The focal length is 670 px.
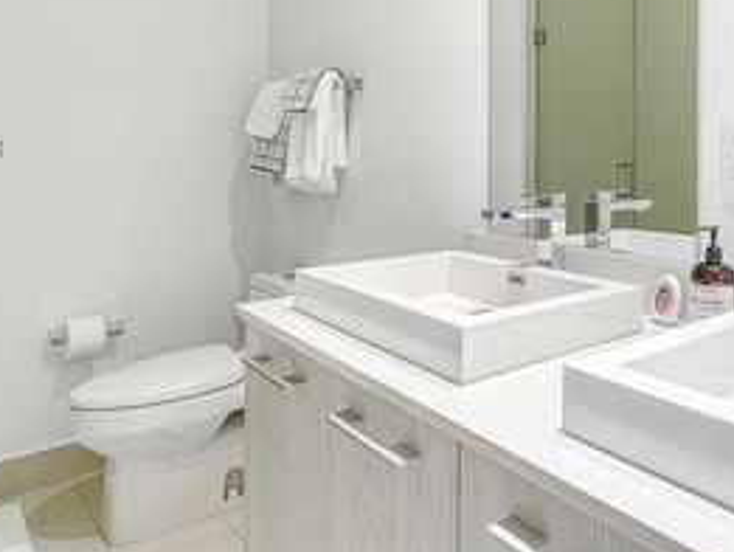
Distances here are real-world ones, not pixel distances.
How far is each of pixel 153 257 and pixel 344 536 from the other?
1.73m

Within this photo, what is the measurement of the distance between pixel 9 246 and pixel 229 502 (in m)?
1.03

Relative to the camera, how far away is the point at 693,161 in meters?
1.11

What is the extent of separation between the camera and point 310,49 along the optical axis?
7.62 ft

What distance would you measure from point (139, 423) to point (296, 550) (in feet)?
3.16

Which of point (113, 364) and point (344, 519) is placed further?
point (113, 364)

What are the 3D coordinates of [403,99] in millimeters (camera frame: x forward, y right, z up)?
(1856, 117, 498)

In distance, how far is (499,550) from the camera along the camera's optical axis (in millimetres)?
770

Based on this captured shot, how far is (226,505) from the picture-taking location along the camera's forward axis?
2.35m

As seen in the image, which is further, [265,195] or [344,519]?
[265,195]

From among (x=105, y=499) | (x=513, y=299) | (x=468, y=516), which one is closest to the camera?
(x=468, y=516)

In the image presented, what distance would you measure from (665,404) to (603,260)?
712mm

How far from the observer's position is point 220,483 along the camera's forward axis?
7.63ft

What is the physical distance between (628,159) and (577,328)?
46cm

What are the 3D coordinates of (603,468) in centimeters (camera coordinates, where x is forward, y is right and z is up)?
(65, 24, -18)

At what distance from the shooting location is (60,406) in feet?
8.44

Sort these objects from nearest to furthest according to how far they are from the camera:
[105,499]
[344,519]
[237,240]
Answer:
1. [344,519]
2. [105,499]
3. [237,240]

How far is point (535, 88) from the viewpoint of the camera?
59.3 inches

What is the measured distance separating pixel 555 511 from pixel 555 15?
1.15 metres

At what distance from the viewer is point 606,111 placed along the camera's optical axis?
1338mm

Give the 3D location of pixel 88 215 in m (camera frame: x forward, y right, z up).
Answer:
(2.50, -0.84, 0.24)

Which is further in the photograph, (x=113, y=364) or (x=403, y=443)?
(x=113, y=364)

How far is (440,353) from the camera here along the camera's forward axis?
954 millimetres
